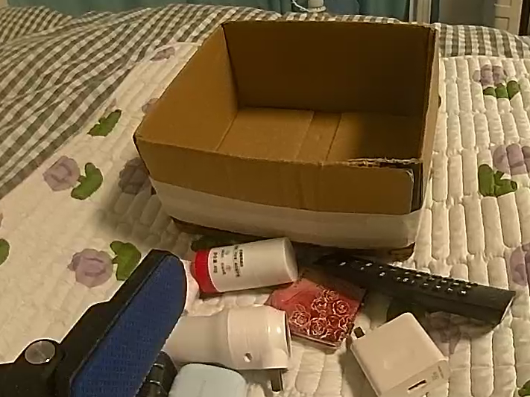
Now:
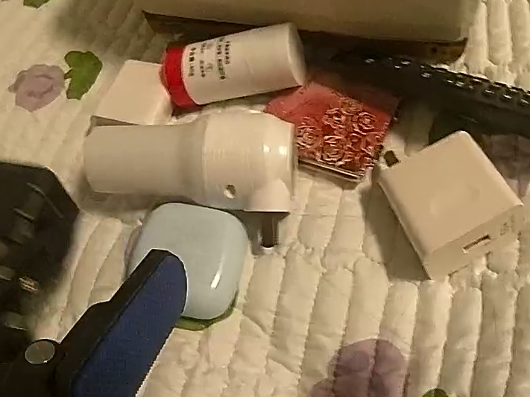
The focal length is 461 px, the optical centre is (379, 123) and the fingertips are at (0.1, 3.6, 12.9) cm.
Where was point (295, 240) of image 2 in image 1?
[293, 388]
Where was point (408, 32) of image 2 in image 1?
[369, 243]
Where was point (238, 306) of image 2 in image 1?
out of view
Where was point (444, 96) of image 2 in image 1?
[394, 288]
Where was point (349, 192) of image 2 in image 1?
[330, 355]
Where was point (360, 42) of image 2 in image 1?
[335, 250]
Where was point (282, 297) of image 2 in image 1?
out of view
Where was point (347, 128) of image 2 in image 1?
[328, 312]
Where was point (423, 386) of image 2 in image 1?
out of view
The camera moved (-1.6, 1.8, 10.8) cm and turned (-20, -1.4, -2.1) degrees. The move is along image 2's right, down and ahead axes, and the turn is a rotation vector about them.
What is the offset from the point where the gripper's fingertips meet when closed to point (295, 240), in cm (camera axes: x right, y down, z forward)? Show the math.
Match in image 1: (293, 388)
Lens distortion: too large to triangulate
Estimated depth ≈ 20.4 cm
Right of the camera ≈ -3.9 cm
Down from the camera ≈ 5.4 cm
From the fingertips = (right, down, depth) − fingertips = (-3.9, 5.4, 20.4) − (0.1, 3.6, 12.9) = (-4.0, 1.8, 7.5) cm
Between the fingers? no
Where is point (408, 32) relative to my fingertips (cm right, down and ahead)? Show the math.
Match in image 1: (369, 243)
Lens distortion: too large to triangulate
Estimated depth ≈ 24.9 cm
Right of the camera = (x − centre x) × depth / focal length = (408 − 379) × 24.9 / 461 = 1.6 cm
Down from the camera = (y − centre y) × depth / focal length = (32 − 123) × 24.9 / 461 = -4.9 cm
From the fingertips = (right, down, depth) − fingertips = (1.6, -4.9, 24.9) − (0.1, 3.6, 12.9) = (1.5, -8.5, 12.0) cm
Between the fingers? no
